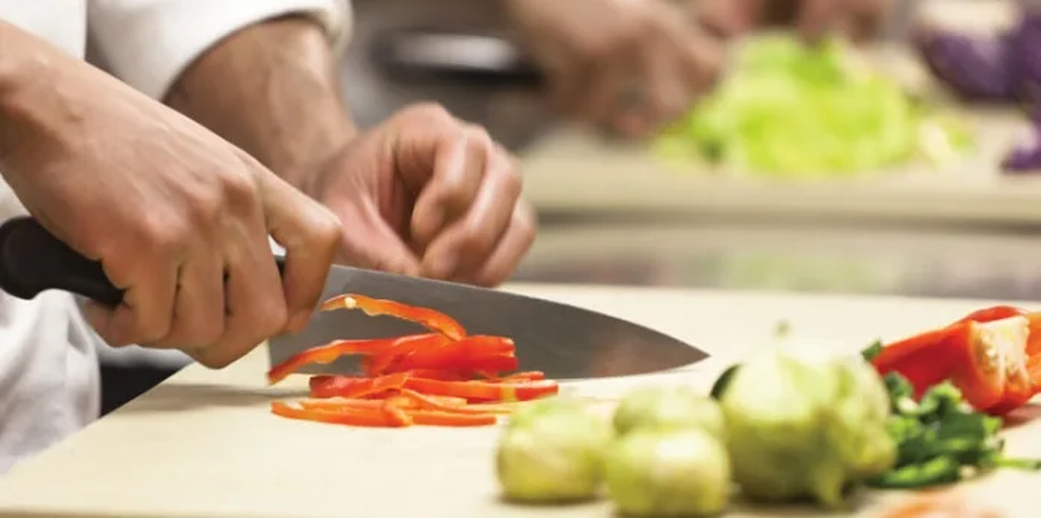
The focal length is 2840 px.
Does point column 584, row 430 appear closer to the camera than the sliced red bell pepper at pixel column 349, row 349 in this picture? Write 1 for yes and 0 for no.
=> 1
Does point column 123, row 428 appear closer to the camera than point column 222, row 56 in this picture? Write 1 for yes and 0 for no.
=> 1
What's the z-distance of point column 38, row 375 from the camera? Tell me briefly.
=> Looks like 1.42 metres.
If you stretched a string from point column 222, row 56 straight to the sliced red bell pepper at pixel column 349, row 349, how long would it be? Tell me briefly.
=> It comes to 0.32 metres.
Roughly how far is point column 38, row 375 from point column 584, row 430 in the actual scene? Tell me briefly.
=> 0.36 metres
